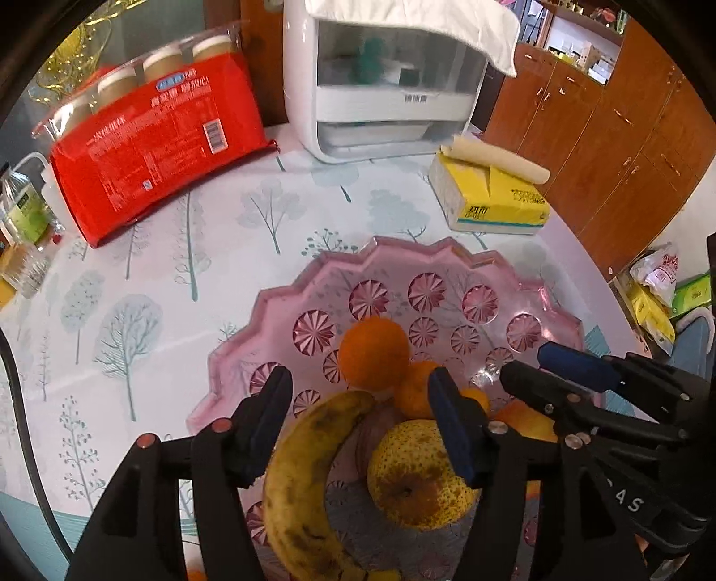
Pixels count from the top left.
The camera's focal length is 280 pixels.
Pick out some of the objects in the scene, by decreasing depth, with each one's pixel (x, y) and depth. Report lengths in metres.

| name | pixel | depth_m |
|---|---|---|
| yellow tissue pack | [471, 197] | 0.249 |
| pink plastic fruit plate | [458, 309] | 0.196 |
| orange fruit | [475, 393] | 0.171 |
| orange fruit | [411, 396] | 0.164 |
| orange fruit | [373, 355] | 0.153 |
| orange fruit | [529, 423] | 0.121 |
| yellow pear | [411, 478] | 0.118 |
| banana | [299, 531] | 0.095 |

